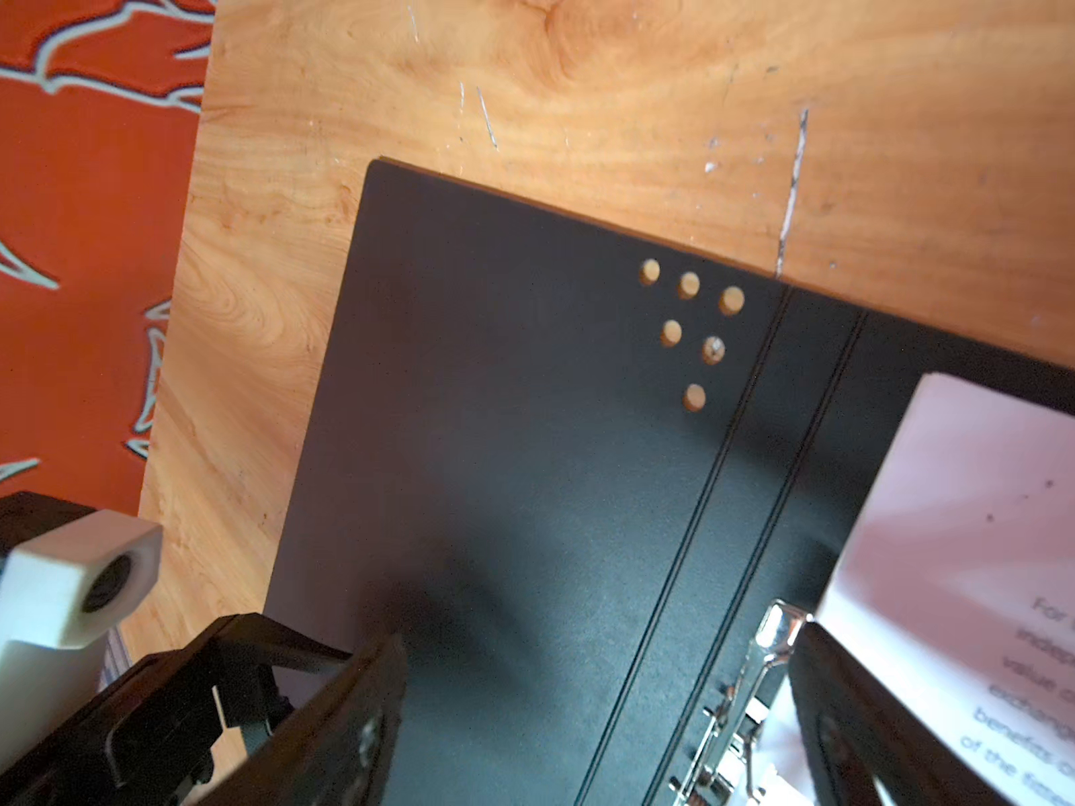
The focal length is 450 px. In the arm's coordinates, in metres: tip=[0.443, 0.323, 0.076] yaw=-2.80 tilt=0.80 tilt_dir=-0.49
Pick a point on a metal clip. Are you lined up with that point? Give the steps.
Metal clip: pixel (752, 670)
Where the gripper would land if lowered straight down: (697, 579)
Error right in the image ~ 0.016 m
Error up in the image ~ -0.022 m
Image right, in the arm's axes = (cos(yaw), sin(yaw)) = (cos(-2.80), sin(-2.80)) = (-0.942, -0.335)
Image up, in the arm's axes = (-sin(yaw), cos(yaw)) = (0.335, -0.942)
Move = error right * image right + error up * image up = 0.016 * (-0.942, -0.335) + (-0.022) * (0.335, -0.942) = (-0.022, 0.015) m
New position = tip + move = (0.443, 0.323) + (-0.022, 0.015) = (0.421, 0.338) m
Length of the move = sqrt((-0.022)**2 + 0.015**2) = 0.027 m
Lined up (within 0.02 m)? 0.027 >= 0.02, so no
